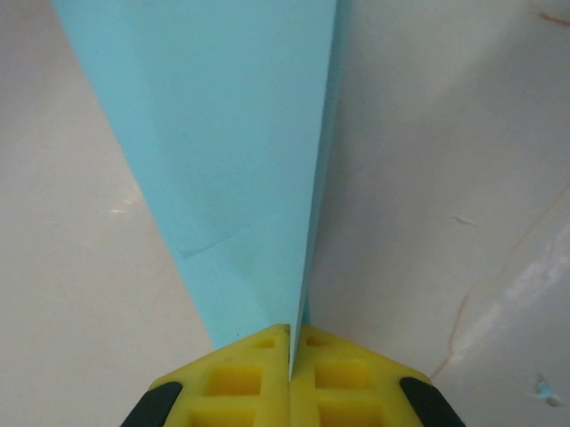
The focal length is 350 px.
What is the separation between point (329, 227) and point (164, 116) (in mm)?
62

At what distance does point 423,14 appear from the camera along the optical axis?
0.100m

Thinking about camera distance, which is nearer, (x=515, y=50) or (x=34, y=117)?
(x=515, y=50)

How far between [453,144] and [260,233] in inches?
2.36

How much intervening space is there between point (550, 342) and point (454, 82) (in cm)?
7.4

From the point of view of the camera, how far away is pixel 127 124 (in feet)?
0.370

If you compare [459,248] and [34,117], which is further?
[34,117]

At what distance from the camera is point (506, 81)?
0.313 ft

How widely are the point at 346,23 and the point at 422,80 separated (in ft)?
0.094

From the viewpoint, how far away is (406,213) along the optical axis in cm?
9.8

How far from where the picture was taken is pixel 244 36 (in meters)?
0.108

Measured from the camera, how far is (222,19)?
110mm

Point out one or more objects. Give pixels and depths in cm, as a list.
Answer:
- paper plane (240, 160): 10.5 cm

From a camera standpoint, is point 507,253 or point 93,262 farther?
point 93,262

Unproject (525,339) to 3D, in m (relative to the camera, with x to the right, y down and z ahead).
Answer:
(0.063, 0.033, 0.091)

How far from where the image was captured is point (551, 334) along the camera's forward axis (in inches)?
3.54

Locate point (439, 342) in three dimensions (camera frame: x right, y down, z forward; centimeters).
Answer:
(4.2, 3.5, 9.4)

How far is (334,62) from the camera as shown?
103 mm
